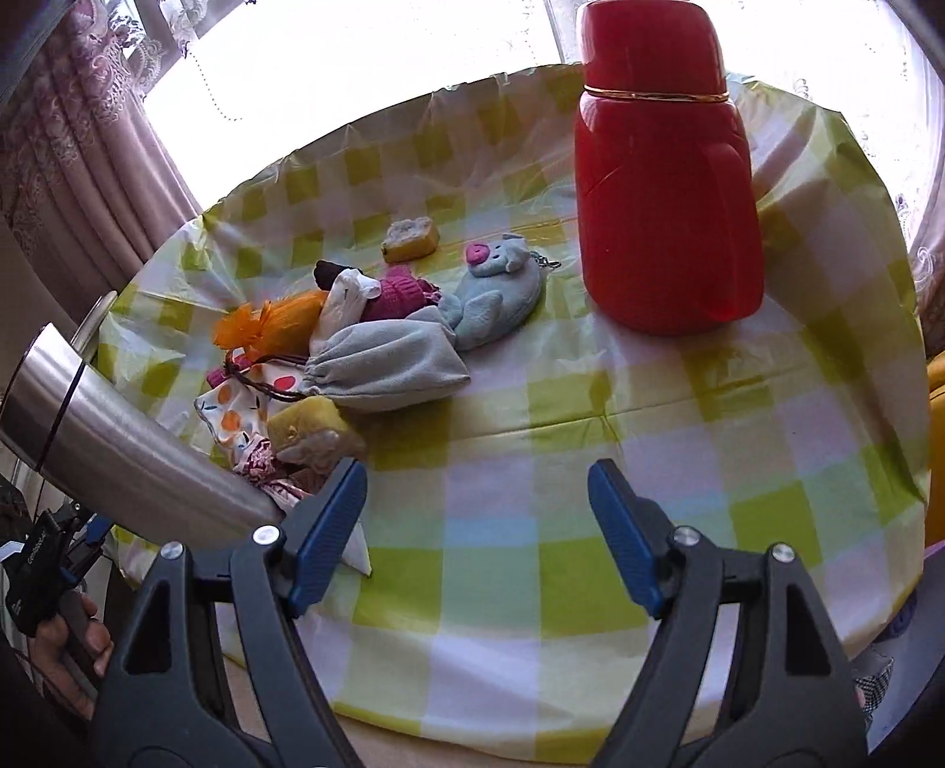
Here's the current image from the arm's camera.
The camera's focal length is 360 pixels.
object width the yellow sponge at (411, 238):
6.9 centimeters
distant one of the tall red plastic thermos jug at (667, 217), the grey drawstring pouch at (382, 364):
the grey drawstring pouch
camera-to-pink snout at (477, 251) distance:
31.1 centimeters
